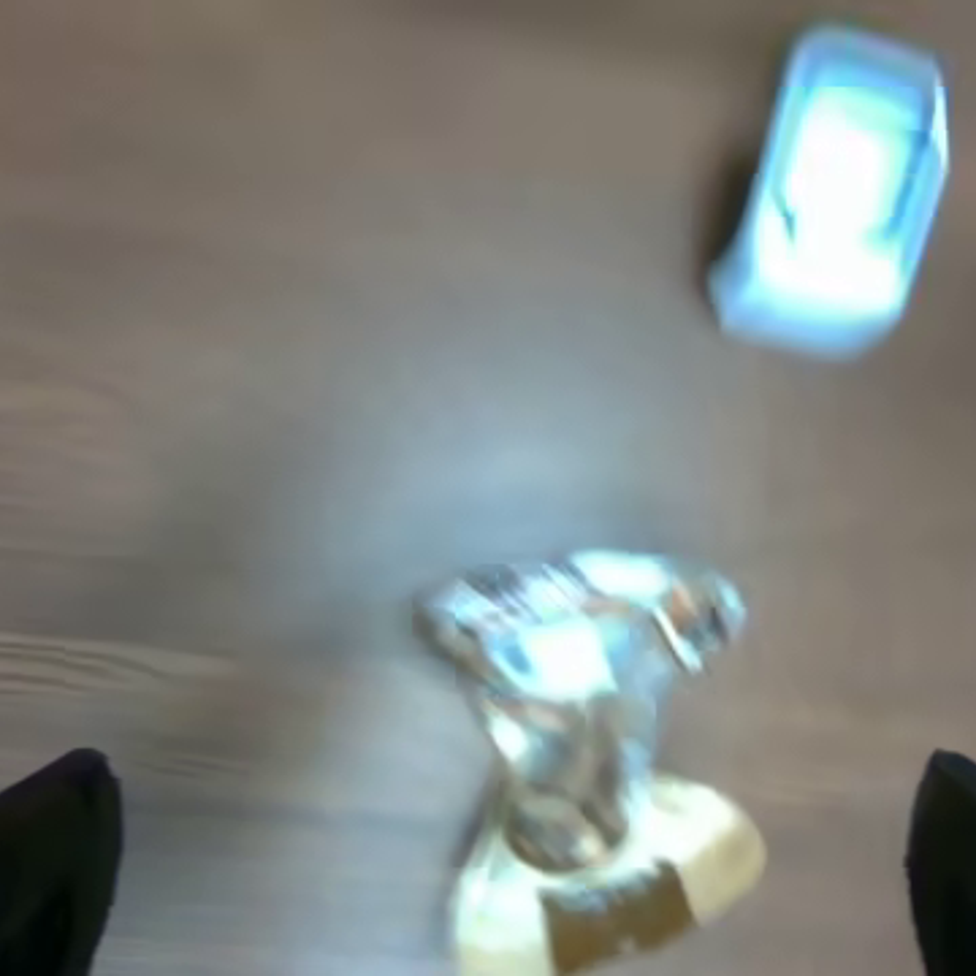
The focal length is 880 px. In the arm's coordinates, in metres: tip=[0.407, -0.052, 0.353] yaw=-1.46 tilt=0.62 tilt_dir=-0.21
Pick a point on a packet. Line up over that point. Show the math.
Packet: pixel (581, 749)
Going straight down, the gripper lands at: (340, 642)
Error right in the picture ≈ 0.116 m
Error up in the picture ≈ -0.050 m
Picture right, in the arm's axes = (cos(yaw), sin(yaw)) = (cos(-1.46), sin(-1.46)) = (0.111, -0.994)
Picture up, in the arm's axes = (-sin(yaw), cos(yaw)) = (0.994, 0.111)
Move = error right · picture right + error up · picture up = 0.116 · (0.111, -0.994) + (-0.050) · (0.994, 0.111) = (-0.037, -0.121) m
New position = tip + move = (0.407, -0.052) + (-0.037, -0.121) = (0.370, -0.173) m
Length of the move = √((-0.037)² + (-0.121)²) = 0.127 m
Lined up to begin with (within 0.02 m)? 0.127 ≥ 0.02, so no
